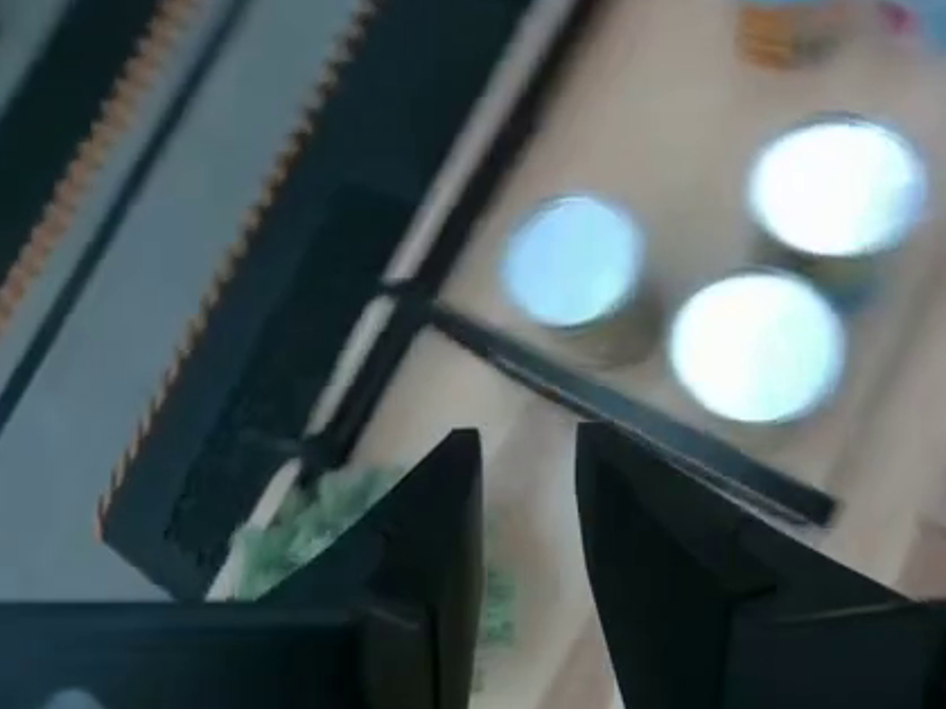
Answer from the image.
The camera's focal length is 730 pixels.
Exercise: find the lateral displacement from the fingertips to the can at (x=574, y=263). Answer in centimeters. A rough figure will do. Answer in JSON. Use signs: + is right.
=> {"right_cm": 4}
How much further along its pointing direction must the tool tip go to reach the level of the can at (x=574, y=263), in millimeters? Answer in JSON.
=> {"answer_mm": 238}
